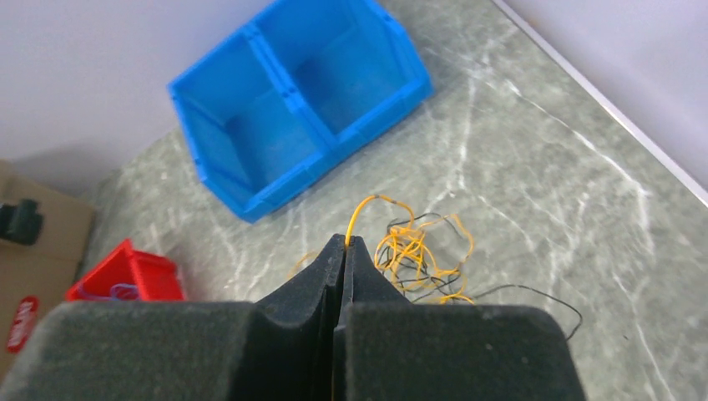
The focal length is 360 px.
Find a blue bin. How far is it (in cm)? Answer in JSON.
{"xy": [313, 78], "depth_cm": 58.9}
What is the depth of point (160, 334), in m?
0.032
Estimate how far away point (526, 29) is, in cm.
49.0
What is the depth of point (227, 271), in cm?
51.8
